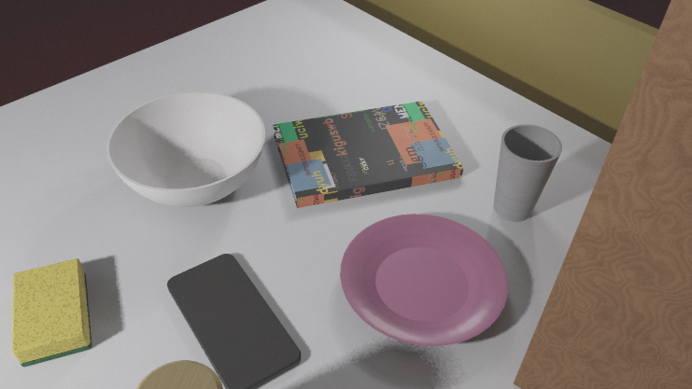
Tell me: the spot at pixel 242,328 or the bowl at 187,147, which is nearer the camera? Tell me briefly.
That's the spot at pixel 242,328.
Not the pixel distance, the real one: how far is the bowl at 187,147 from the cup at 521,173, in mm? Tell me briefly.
It comes to 418 mm.
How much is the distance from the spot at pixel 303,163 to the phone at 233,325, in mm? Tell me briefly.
Roughly 242 mm.
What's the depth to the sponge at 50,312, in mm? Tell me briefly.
Somewhere near 609 mm.
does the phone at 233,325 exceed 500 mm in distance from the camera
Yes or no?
Yes
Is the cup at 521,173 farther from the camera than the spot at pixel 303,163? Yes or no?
No
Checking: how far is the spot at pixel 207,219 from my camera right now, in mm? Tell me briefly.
Close to 740 mm.
